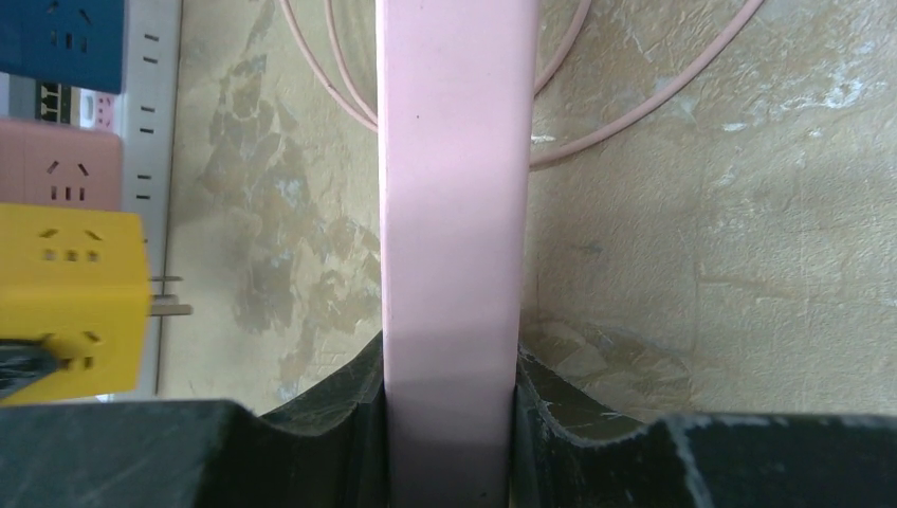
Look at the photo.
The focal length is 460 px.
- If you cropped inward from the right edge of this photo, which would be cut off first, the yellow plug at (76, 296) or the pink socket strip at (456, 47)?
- The pink socket strip.
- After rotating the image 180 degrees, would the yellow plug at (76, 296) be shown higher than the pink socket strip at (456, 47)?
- Yes.
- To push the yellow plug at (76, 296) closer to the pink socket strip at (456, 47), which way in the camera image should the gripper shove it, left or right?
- Right.
